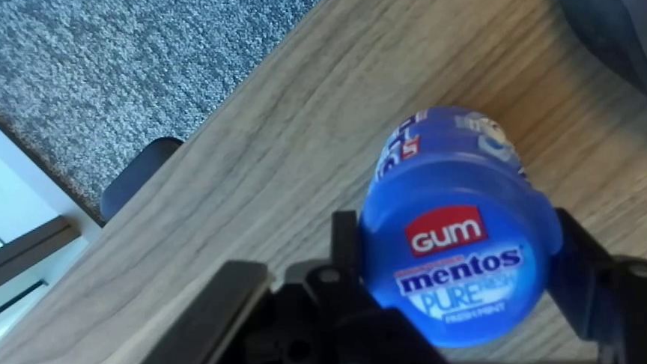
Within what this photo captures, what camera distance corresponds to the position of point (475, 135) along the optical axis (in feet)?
0.54

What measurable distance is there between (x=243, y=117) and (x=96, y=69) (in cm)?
93.9

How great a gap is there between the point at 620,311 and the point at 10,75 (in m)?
1.25

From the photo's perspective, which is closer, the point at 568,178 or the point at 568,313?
the point at 568,313

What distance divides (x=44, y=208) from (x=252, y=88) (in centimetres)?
109.5

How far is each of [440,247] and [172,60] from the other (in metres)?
0.99

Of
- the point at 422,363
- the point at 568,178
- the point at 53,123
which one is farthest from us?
the point at 53,123

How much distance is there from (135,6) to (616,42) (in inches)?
38.99

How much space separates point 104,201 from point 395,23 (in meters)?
0.20

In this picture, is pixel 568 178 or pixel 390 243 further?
pixel 568 178

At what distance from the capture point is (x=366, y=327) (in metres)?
0.10

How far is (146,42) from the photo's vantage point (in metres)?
1.04

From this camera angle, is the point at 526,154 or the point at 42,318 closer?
the point at 526,154

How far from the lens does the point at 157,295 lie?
290 mm

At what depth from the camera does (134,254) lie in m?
0.29

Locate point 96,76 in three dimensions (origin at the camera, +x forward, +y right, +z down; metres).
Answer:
(1.088, -0.436, -0.203)

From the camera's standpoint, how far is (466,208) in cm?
13.7

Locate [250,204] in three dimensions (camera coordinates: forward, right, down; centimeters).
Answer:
(26.2, -3.4, 1.1)

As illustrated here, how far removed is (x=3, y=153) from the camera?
3.844ft

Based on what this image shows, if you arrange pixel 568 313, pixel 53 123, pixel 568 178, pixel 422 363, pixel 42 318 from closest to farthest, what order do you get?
pixel 422 363
pixel 568 313
pixel 568 178
pixel 42 318
pixel 53 123

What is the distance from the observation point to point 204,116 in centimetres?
105.4

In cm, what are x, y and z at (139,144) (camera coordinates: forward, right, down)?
(110.8, -36.1, -7.5)

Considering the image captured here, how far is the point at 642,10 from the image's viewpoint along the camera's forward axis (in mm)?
174
